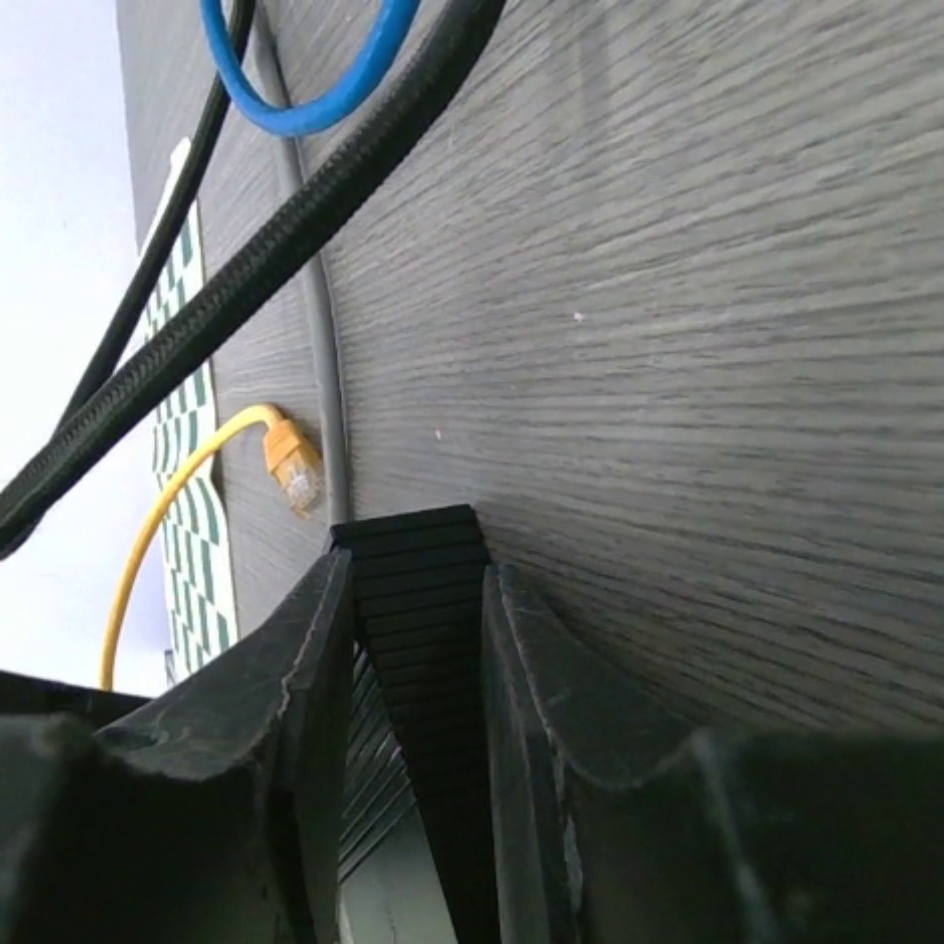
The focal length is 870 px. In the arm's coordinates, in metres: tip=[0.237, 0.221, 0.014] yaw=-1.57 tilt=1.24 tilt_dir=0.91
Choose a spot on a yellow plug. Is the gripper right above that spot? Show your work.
Yellow plug: at (290, 456)
Where the gripper would land: (470, 575)
Offset right in the picture ~ -0.100 m
Offset up in the picture ~ 0.001 m
Picture right, in the arm's axes = (cos(yaw), sin(yaw)) = (cos(-1.57), sin(-1.57)) = (0.001, -1.000)
Picture up, in the arm's axes = (-sin(yaw), cos(yaw)) = (1.000, 0.001)
Move = offset right * picture right + offset up * picture up = -0.100 * (0.001, -1.000) + 0.001 * (1.000, 0.001) = (0.001, 0.100) m
Target = tip + move = (0.237, 0.221) + (0.001, 0.100) = (0.238, 0.321) m
Length of the move = sqrt(0.001**2 + 0.100**2) = 0.100 m
Lined up (within 0.02 m)? 0.100 >= 0.02, so no
